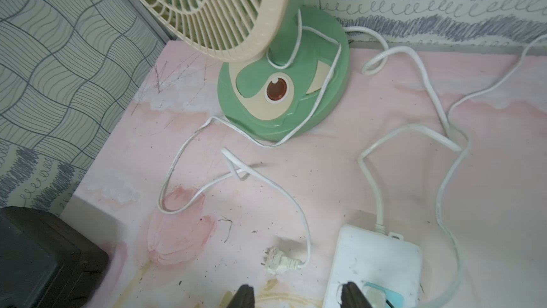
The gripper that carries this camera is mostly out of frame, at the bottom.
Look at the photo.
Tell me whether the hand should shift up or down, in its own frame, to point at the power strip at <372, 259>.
To aim directly at the power strip at <372, 259>, the end effector must shift, in its own frame, down.
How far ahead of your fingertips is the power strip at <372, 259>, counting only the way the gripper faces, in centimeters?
8.6cm along the approach axis.
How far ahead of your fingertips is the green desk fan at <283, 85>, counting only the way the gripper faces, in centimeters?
25.6cm along the approach axis.
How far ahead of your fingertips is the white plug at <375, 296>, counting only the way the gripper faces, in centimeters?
6.5cm along the approach axis.
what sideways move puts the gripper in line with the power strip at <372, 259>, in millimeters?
Around 73mm to the right.
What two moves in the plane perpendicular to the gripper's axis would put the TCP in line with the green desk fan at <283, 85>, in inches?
The gripper should go 0.7in to the left and 2.3in up.
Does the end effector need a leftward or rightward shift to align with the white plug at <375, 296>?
Looks like right.
